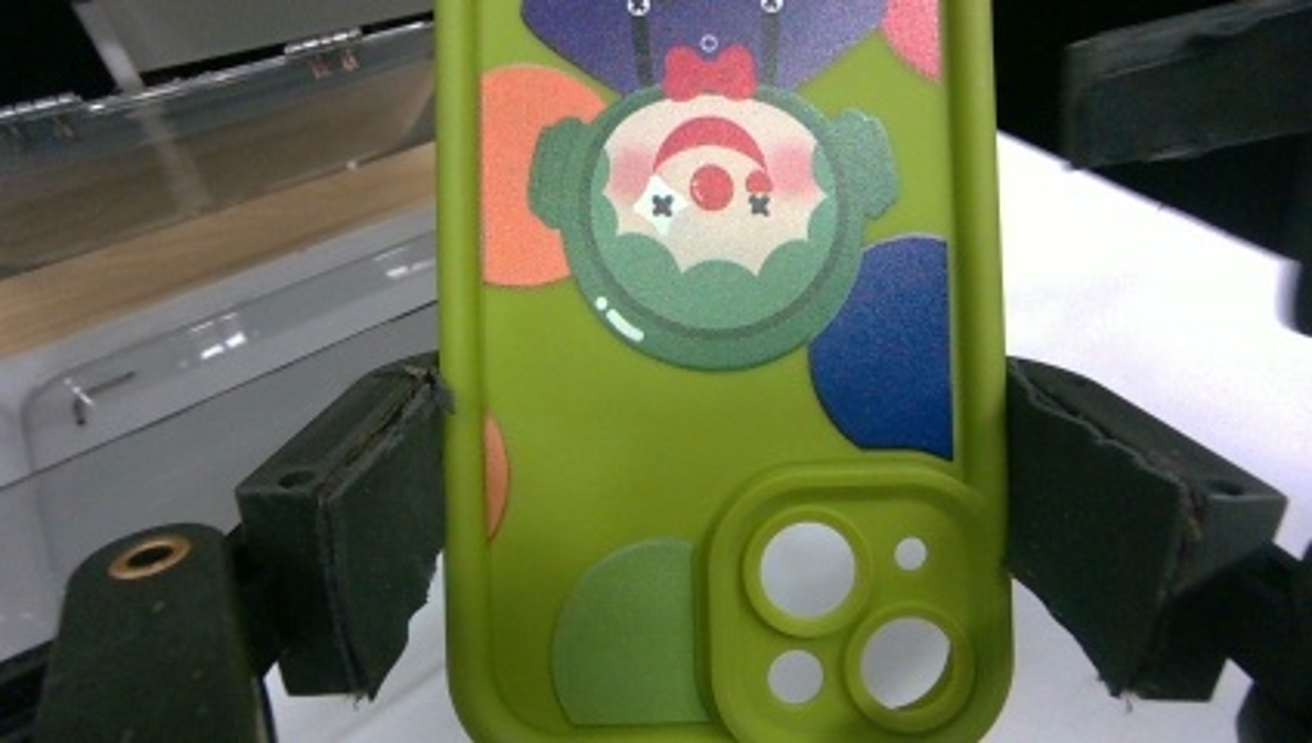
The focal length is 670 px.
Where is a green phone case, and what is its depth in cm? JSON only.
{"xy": [716, 178], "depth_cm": 8.3}
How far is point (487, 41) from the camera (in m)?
0.085
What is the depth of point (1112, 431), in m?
0.069
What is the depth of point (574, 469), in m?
0.084
